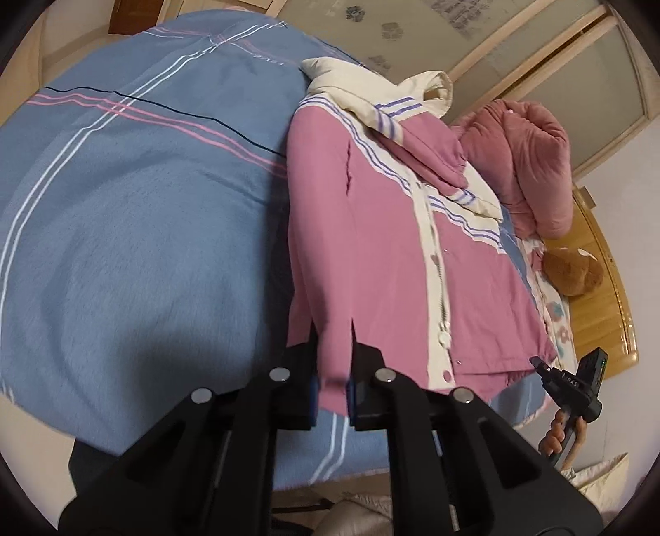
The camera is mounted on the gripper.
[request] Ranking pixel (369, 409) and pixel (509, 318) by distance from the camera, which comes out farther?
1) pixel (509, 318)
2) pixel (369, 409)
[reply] 1)
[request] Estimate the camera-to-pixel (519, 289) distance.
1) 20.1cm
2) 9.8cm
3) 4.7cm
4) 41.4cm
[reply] 4)
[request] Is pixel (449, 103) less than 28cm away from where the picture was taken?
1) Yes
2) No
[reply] 2)
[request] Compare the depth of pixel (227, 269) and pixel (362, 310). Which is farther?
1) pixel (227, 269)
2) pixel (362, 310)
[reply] 2)
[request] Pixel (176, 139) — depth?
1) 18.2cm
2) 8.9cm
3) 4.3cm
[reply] 1)
